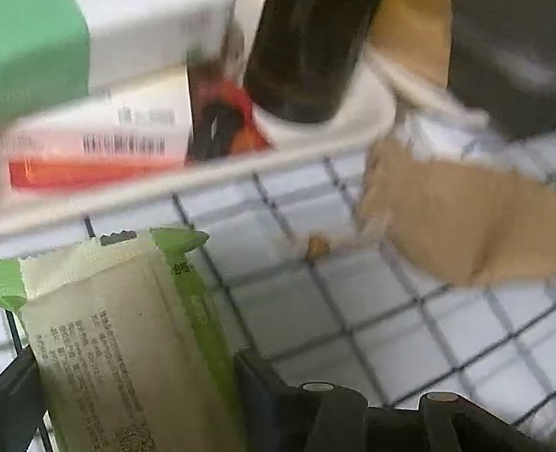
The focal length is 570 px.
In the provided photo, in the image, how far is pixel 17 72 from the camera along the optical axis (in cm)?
21.2

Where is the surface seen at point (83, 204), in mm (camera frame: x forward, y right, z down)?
(253, -91, -10)

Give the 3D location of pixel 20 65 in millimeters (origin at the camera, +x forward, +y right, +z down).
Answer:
(211, -105, -68)

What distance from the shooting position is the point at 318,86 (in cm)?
32.6

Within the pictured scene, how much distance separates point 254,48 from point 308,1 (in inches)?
2.17

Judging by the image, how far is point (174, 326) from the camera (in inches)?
5.37

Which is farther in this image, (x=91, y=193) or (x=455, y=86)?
(x=455, y=86)

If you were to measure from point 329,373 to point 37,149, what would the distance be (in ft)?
0.573

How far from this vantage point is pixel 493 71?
34.9 centimetres

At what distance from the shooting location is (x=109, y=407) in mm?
126

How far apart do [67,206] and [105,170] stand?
3.1cm

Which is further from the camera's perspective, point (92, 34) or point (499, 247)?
point (499, 247)

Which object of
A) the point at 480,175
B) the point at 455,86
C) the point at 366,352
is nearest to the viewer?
the point at 366,352

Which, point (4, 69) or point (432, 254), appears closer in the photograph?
point (4, 69)

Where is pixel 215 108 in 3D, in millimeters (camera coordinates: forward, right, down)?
(296, -32, -62)

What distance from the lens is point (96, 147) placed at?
264mm

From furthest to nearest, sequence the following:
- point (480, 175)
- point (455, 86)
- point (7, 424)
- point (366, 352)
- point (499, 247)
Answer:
point (455, 86) → point (480, 175) → point (499, 247) → point (366, 352) → point (7, 424)

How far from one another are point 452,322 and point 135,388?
0.199 meters

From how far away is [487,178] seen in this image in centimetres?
32.0

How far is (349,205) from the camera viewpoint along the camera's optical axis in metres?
0.312

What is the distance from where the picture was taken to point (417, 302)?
0.930 feet

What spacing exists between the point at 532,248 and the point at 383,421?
0.224 metres

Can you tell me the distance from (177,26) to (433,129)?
197 mm
